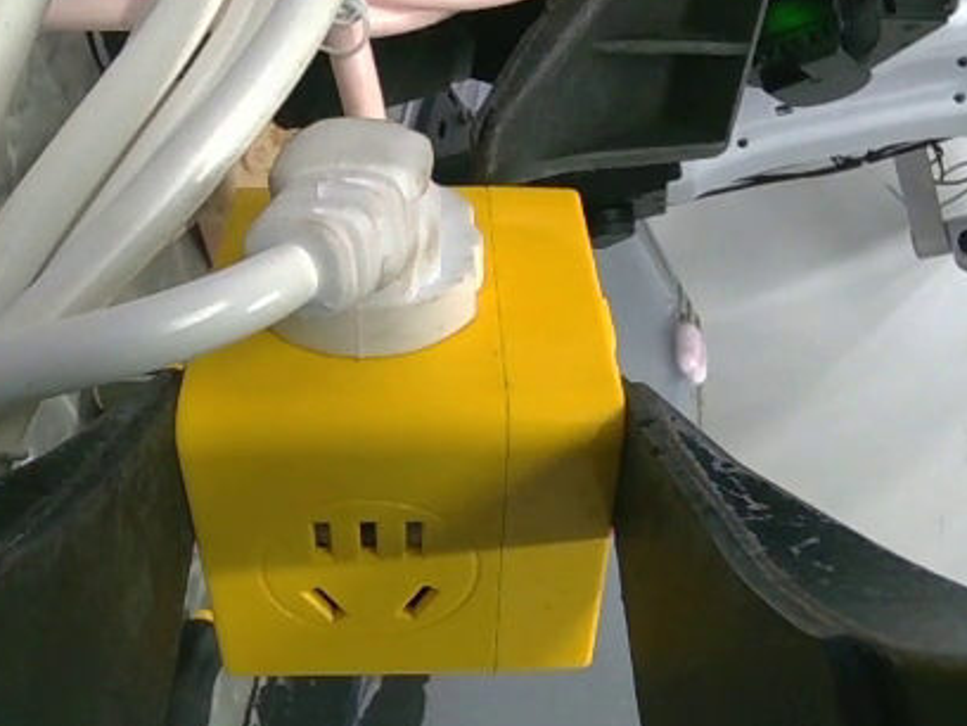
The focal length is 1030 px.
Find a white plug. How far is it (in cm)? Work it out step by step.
Position in the image: (387, 231)
Opposite edges: (364, 119), (364, 357)
Apparent size = 357 − 119 = 238 px
Physical size ≈ 2.9 cm
Depth = focal length × physical size ÷ apparent size = 1030 × 2.9 ÷ 238 = 12.6 cm
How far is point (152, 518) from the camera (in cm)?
11.4
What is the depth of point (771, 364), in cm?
152.8
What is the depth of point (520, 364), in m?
0.13
